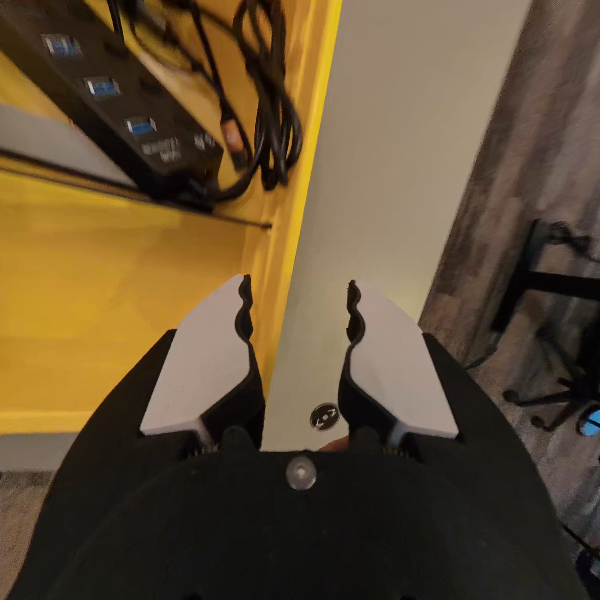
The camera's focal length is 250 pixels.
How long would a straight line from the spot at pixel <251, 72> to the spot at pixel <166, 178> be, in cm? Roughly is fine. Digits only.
7
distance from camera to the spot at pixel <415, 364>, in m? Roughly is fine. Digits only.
0.08
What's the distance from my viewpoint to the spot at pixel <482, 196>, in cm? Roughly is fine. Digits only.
109
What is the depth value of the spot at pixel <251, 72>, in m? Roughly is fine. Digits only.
0.13
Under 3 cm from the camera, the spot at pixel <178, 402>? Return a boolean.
false
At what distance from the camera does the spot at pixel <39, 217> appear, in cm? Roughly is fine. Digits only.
17
